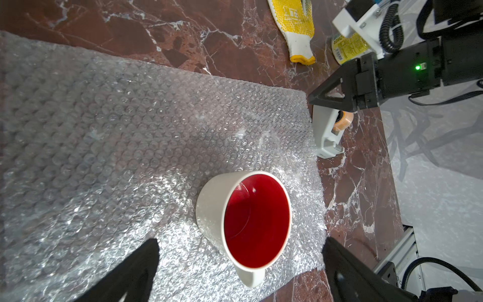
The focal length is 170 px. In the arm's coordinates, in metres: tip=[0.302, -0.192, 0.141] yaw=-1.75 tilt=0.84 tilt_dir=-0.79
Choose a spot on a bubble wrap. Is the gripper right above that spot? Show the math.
Bubble wrap: at (121, 132)
Where the gripper would land: (182, 213)
Offset right in the image ≈ -0.069 m
Offset up in the image ≈ 0.083 m
Image right, in the arm's axes = (cos(yaw), sin(yaw)) = (cos(-1.75), sin(-1.75)) = (-0.178, -0.984)
Image up, in the arm's axes = (-sin(yaw), cos(yaw)) = (0.984, -0.178)
Move = offset right × image right + offset up × image up = -0.069 × (-0.178, -0.984) + 0.083 × (0.984, -0.178) = (0.094, 0.053) m
New position = tip + move = (0.302, -0.192) + (0.094, 0.053) = (0.396, -0.139) m
Distance to move = √(0.094² + 0.053²) = 0.108 m
Lined up (within 0.02 m)? 0.108 ≥ 0.02, so no
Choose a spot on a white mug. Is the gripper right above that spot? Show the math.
White mug: at (244, 208)
Where the gripper would land: (182, 213)
Offset right in the image ≈ 0.081 m
Offset up in the image ≈ 0.001 m
Image right, in the arm's axes = (cos(yaw), sin(yaw)) = (cos(-1.75), sin(-1.75)) = (-0.178, -0.984)
Image up, in the arm's axes = (-sin(yaw), cos(yaw)) = (0.984, -0.178)
Move = offset right × image right + offset up × image up = 0.081 × (-0.178, -0.984) + 0.001 × (0.984, -0.178) = (-0.013, -0.080) m
New position = tip + move = (0.302, -0.192) + (-0.013, -0.080) = (0.289, -0.272) m
Distance to move = √((-0.013)² + (-0.080)²) = 0.081 m
Lined up (within 0.02 m)? 0.081 ≥ 0.02, so no
